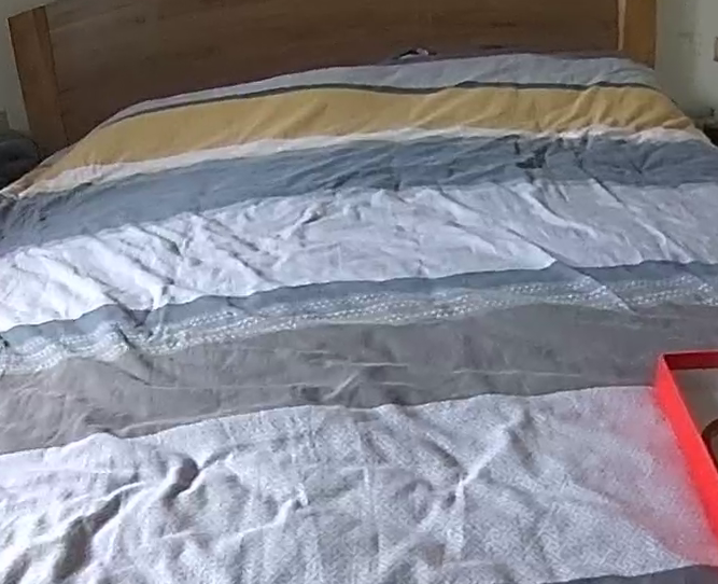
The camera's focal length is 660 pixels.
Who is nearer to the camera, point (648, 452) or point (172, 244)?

Point (648, 452)

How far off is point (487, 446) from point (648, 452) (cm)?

11.7 cm

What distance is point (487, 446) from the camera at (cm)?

45.1 cm

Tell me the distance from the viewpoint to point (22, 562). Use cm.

38.8 cm

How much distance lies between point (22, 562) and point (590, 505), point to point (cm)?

38.9 cm

